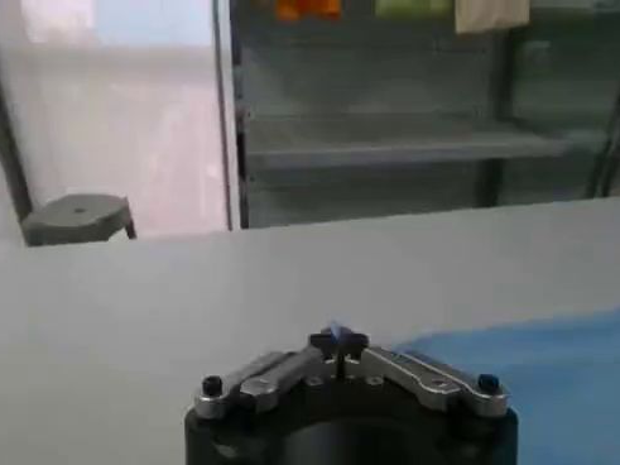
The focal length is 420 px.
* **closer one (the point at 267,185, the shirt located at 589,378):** shirt located at 589,378
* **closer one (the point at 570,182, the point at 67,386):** point at 67,386
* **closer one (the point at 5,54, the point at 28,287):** point at 28,287
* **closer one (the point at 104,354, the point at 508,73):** point at 104,354
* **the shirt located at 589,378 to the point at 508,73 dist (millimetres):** 1384
